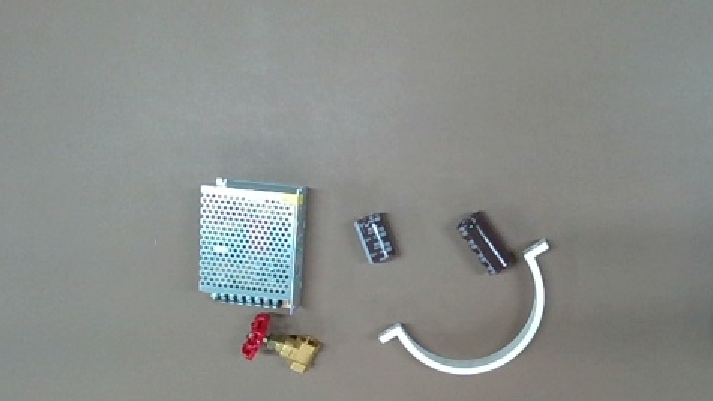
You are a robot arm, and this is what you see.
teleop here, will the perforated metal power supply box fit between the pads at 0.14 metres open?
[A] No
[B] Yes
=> [B]
